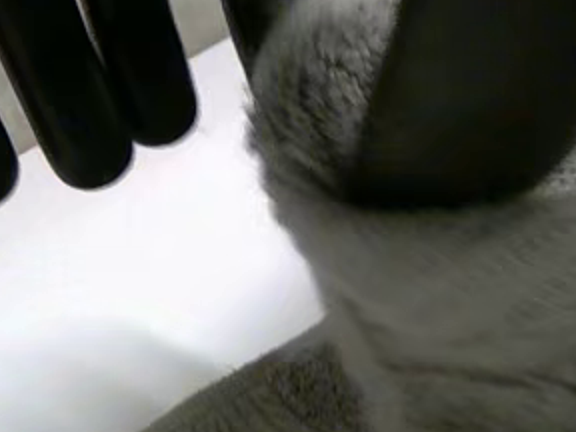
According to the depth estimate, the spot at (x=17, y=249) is 37.4 centimeters from the camera.
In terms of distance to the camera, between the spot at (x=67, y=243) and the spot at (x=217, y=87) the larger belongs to the spot at (x=217, y=87).
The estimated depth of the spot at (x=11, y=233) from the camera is 39.4 centimeters.
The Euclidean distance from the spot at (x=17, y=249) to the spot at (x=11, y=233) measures 2.4 centimeters.
